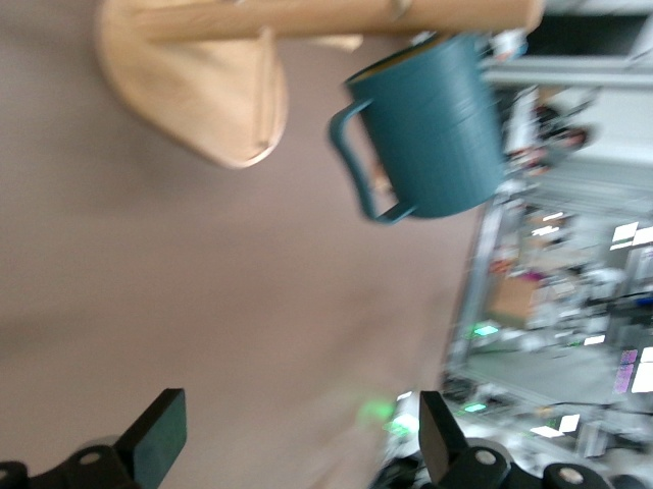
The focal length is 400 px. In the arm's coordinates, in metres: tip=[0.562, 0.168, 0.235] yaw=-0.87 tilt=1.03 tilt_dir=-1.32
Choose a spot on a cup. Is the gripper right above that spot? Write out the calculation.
Cup: at (422, 101)
Spot straight below the gripper: (34, 256)
Gap right in the image ≈ 0.133 m
Gap up in the image ≈ 0.103 m
Image right, in the arm's axes = (cos(yaw), sin(yaw)) = (cos(-0.87), sin(-0.87)) = (0.645, -0.764)
Image up, in the arm's axes = (-sin(yaw), cos(yaw)) = (0.764, 0.645)
Move = gap right × image right + gap up × image up = 0.133 × (0.645, -0.764) + 0.103 × (0.764, 0.645) = (0.164, -0.035) m
New position = tip + move = (0.562, 0.168) + (0.164, -0.035) = (0.726, 0.133) m
Length of the move = √(0.164² + (-0.035)²) = 0.168 m
Lined up (within 0.02 m)? 0.168 ≥ 0.02, so no
